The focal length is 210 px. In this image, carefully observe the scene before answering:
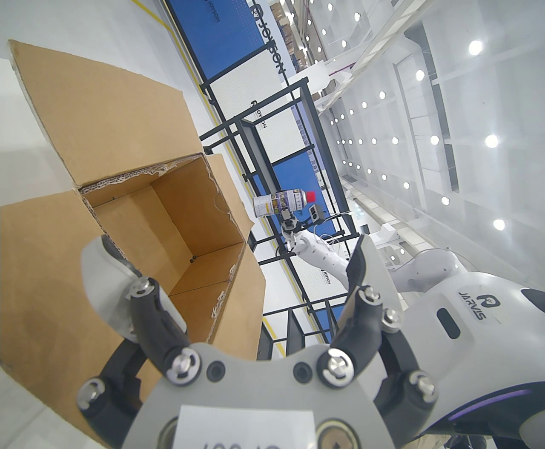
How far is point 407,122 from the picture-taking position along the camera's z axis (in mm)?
4289

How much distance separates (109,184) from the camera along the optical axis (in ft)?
0.69

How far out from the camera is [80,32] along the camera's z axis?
1159 mm

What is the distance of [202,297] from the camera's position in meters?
0.36

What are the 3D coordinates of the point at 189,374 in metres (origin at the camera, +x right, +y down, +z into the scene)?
(-0.020, 0.042, 0.057)

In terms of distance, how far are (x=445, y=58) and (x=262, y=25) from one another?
331.5cm

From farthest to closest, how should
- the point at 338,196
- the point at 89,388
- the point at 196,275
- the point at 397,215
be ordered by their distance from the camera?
the point at 397,215 → the point at 338,196 → the point at 196,275 → the point at 89,388

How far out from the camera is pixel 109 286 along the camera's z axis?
0.264 ft

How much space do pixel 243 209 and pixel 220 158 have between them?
148 mm

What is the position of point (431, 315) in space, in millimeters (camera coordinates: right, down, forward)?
(354, 181, 402)

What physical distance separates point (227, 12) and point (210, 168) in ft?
10.93

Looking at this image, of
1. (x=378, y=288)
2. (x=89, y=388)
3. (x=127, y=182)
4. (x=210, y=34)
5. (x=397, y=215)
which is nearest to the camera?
(x=89, y=388)

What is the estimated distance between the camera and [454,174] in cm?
401.7

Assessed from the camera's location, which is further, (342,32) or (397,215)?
(397,215)

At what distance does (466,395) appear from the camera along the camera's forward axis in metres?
0.29

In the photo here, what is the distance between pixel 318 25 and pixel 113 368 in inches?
243.68

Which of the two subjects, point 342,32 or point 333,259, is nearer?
point 333,259

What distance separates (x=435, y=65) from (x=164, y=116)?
5.36 m

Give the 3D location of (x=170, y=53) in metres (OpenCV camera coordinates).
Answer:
(-1.074, -2.098, 2.323)

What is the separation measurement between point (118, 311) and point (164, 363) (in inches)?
1.33

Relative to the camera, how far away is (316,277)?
343.5 centimetres

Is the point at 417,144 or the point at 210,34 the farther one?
the point at 417,144

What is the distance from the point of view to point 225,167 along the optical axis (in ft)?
1.77
